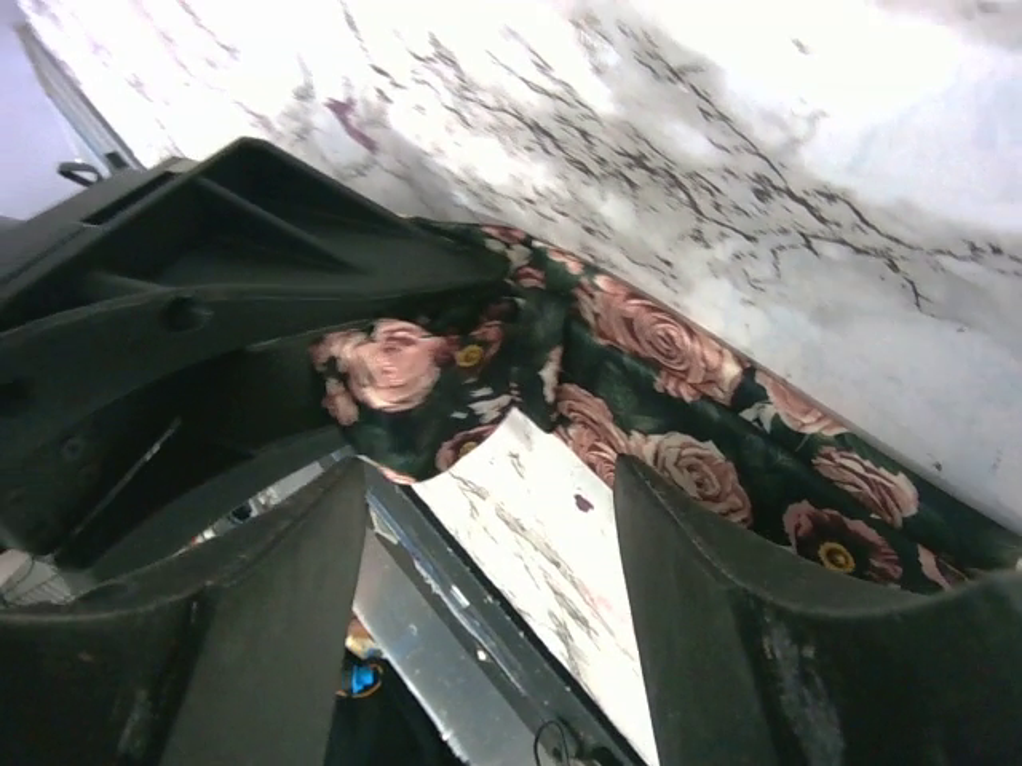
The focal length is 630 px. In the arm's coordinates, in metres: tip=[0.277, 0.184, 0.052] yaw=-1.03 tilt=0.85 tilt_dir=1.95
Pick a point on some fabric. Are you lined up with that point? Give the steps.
Fabric: pixel (609, 371)
Where the gripper would land if it went straight down: (580, 406)
Error right in the image ≈ 0.006 m
Error up in the image ≈ 0.015 m
Image right, in the arm's axes = (cos(yaw), sin(yaw)) = (cos(-1.03), sin(-1.03)) = (0.515, -0.857)
Image up, in the arm's axes = (-sin(yaw), cos(yaw)) = (0.857, 0.515)
Move = error right × image right + error up × image up = 0.006 × (0.515, -0.857) + 0.015 × (0.857, 0.515) = (0.016, 0.003) m
Goal = tip + move = (0.277, 0.184) + (0.016, 0.003) = (0.293, 0.187) m
Distance to move = √(0.016² + 0.003²) = 0.016 m
Lined up (within 0.02 m)? 0.016 < 0.02, so yes
